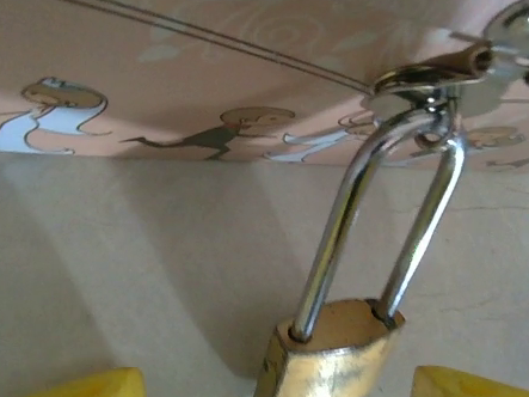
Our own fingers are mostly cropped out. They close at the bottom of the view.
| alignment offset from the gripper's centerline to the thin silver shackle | Right 0.02 m / up 0.05 m |
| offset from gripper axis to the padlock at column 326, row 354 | Right 0.01 m / up 0.01 m |
